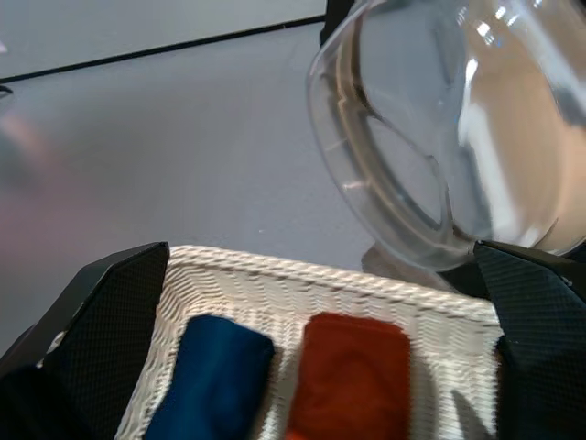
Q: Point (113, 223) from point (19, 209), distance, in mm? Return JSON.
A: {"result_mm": 455}
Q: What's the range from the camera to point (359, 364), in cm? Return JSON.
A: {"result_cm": 27.2}
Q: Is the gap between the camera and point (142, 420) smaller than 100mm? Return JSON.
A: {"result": false}
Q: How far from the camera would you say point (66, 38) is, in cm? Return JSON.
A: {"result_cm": 188.8}
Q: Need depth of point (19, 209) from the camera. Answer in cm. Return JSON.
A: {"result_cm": 123.1}
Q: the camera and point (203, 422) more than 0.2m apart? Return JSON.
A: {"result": true}
